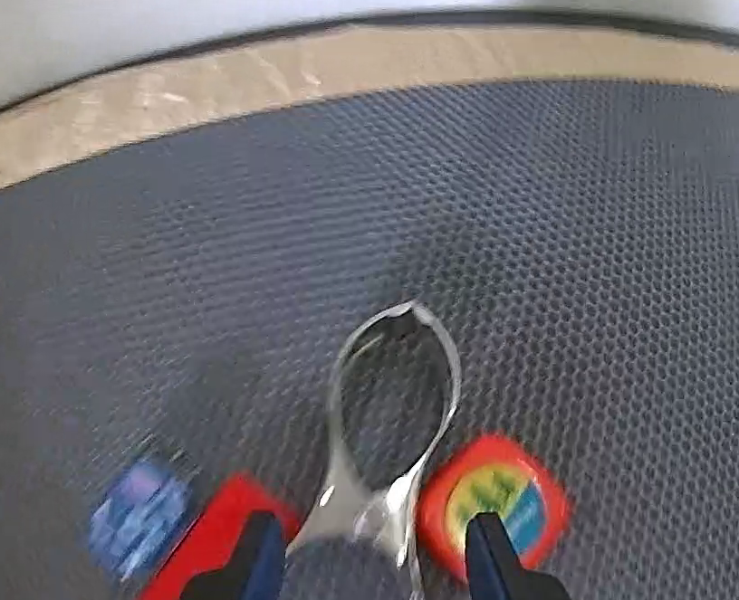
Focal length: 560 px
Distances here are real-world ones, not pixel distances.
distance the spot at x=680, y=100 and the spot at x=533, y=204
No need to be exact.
Approximately 14 centimetres.

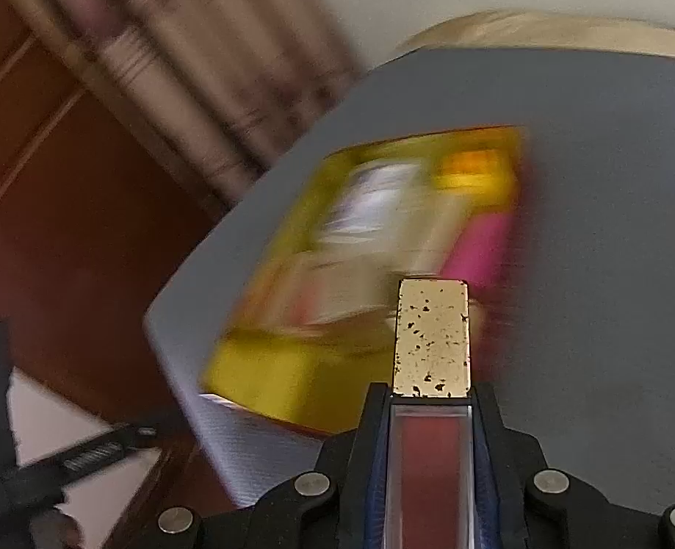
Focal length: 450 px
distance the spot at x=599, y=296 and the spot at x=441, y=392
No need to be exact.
Approximately 18 centimetres.

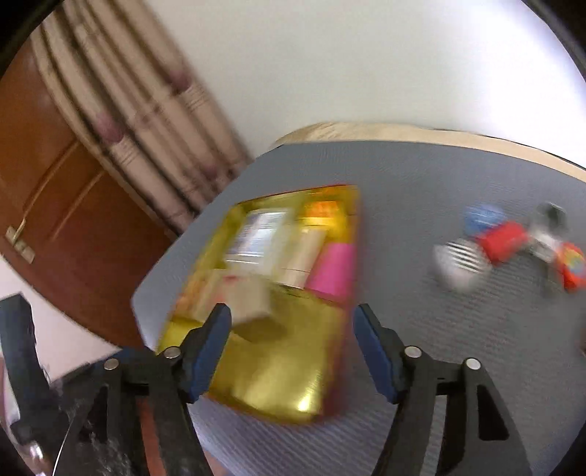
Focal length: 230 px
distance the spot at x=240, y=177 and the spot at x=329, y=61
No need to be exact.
Approximately 34 centimetres.

